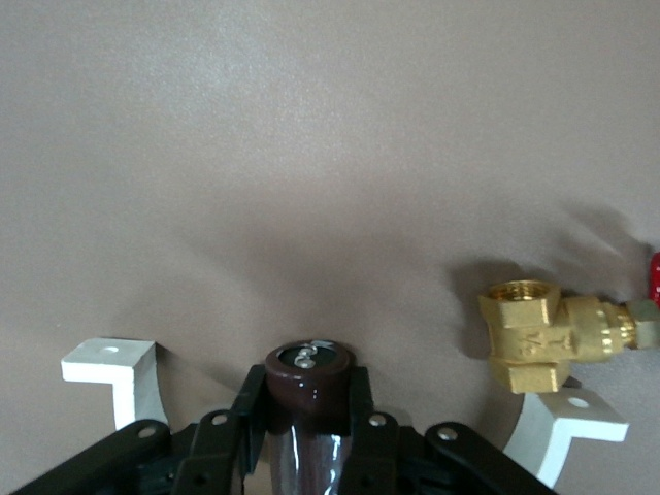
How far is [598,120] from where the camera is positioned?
5.58 inches

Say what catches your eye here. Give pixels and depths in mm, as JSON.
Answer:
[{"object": "brown electrolytic capacitor", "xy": [310, 374], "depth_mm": 131}]

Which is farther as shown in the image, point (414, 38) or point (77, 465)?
point (414, 38)

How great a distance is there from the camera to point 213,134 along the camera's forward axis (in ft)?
0.481

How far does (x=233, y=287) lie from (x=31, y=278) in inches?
3.22

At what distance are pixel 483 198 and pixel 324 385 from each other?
8.8 centimetres

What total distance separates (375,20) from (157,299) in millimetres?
133

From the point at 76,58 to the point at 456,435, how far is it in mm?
178

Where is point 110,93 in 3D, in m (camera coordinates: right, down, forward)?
(-0.082, -0.058, 0.145)

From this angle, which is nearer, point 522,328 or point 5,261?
point 522,328

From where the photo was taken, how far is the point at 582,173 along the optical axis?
0.475 ft

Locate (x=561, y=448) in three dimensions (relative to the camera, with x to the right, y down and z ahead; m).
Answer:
(0.079, 0.068, 0.137)

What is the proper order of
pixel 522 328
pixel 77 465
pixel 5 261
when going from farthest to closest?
1. pixel 5 261
2. pixel 522 328
3. pixel 77 465

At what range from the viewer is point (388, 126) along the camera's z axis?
0.474 feet

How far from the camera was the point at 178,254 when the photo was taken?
15.5 cm

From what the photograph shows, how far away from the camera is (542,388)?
134 millimetres

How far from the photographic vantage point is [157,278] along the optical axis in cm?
15.7

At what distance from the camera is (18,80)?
14.5 centimetres
